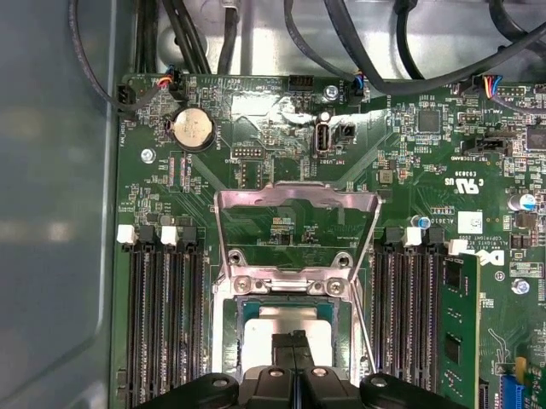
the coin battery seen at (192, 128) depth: 17 centimeters.
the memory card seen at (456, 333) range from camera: 15 centimeters.
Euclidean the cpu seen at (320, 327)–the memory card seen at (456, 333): 6 centimeters.
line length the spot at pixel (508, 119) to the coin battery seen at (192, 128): 17 centimeters.
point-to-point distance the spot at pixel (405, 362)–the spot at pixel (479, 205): 9 centimeters.
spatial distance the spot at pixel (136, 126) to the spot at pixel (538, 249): 22 centimeters.
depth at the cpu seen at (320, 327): 16 centimeters.
